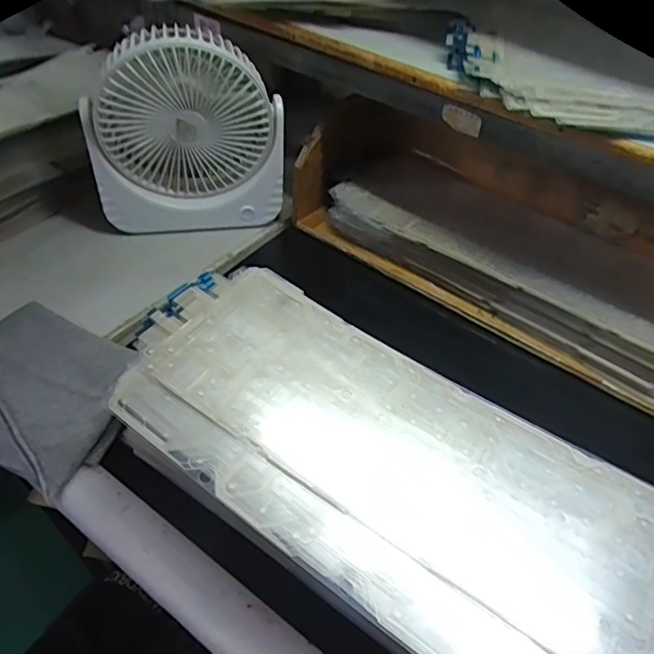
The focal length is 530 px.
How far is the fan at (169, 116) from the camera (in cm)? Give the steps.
Edge pixels: (176, 24), (176, 232)
Real size: about 20.6 cm
Size in the image = 232 - 24 = 208 px
Depth = focal length * real size / size in the image = 530 * 20.6 / 208 = 52.5 cm
